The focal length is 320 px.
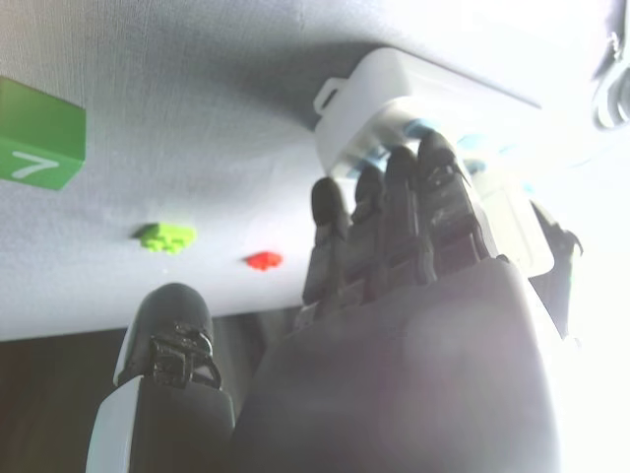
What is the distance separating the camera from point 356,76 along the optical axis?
14.1cm

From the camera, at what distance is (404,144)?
142 millimetres

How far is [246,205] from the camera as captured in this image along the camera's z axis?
241 millimetres

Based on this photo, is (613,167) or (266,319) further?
(266,319)

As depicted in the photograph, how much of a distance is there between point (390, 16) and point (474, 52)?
54mm

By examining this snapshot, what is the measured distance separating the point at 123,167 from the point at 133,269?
0.563ft

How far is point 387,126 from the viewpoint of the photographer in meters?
0.138

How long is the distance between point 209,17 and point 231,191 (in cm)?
12.0

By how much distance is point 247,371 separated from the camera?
63.4 cm

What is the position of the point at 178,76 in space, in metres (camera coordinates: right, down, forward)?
(-0.061, -0.067, 0.126)

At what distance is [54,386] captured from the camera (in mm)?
448

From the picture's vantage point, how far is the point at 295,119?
0.167 m

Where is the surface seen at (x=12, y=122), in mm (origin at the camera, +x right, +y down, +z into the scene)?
(-109, -42, 105)

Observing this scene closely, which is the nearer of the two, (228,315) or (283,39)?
(283,39)

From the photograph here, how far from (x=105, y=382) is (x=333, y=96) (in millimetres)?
552

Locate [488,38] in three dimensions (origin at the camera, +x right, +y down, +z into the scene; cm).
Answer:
(7.3, -9.6, 14.8)

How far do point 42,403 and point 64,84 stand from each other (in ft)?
1.721

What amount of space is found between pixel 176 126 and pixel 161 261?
0.192m

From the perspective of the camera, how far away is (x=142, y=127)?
14.5 centimetres

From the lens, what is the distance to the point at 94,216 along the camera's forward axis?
0.204 meters

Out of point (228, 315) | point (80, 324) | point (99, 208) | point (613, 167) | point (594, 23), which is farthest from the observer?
point (228, 315)

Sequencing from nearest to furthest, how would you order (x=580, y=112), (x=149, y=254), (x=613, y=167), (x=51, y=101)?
(x=51, y=101)
(x=580, y=112)
(x=149, y=254)
(x=613, y=167)
